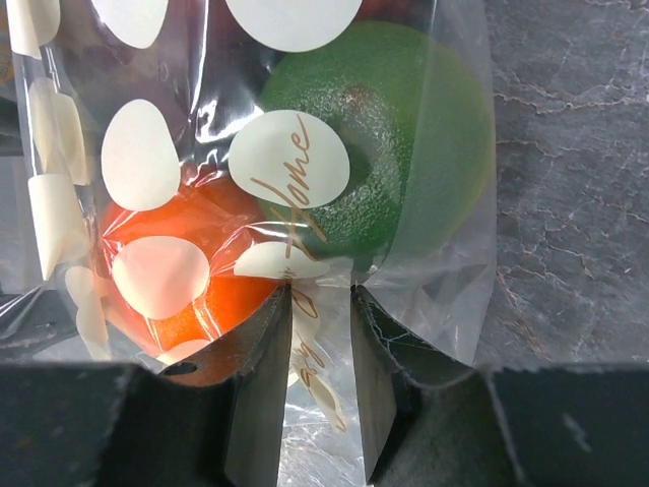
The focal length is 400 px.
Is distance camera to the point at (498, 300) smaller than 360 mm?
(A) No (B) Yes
B
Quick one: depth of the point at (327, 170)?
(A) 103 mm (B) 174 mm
A
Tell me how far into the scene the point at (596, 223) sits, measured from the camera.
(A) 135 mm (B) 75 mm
A
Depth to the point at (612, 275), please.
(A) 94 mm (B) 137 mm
B
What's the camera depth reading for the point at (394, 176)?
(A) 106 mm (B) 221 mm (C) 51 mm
A
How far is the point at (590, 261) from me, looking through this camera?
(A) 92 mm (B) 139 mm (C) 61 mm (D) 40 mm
B
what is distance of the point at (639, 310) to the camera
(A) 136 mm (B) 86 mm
A
